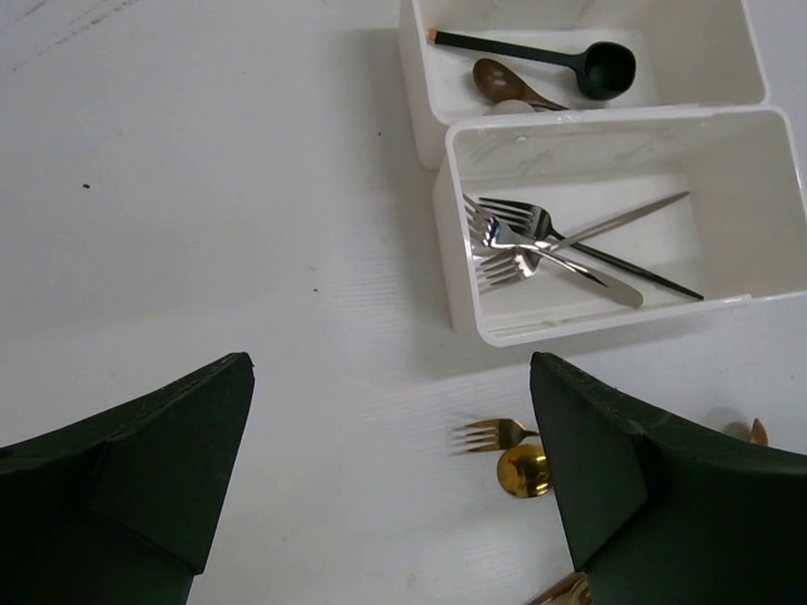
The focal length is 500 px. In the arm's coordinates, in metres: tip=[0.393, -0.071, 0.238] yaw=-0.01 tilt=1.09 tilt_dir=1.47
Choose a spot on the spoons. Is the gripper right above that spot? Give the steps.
Spoons: pixel (530, 53)
Spot straight below the gripper: (344, 389)
Gap right in the image ≈ 0.149 m
Gap up in the image ≈ 0.282 m
Image right, in the arm's axes = (cos(yaw), sin(yaw)) = (cos(-0.01), sin(-0.01)) = (1.000, -0.010)
Image up, in the arm's axes = (-sin(yaw), cos(yaw)) = (0.010, 1.000)
Move = gap right · image right + gap up · image up = 0.149 · (1.000, -0.010) + 0.282 · (0.010, 1.000) = (0.152, 0.281) m
Target = tip + move = (0.393, -0.071) + (0.152, 0.281) = (0.545, 0.210) m
Distance to move = √(0.152² + 0.281²) = 0.319 m
Lined up (within 0.02 m)? 0.319 ≥ 0.02, so no
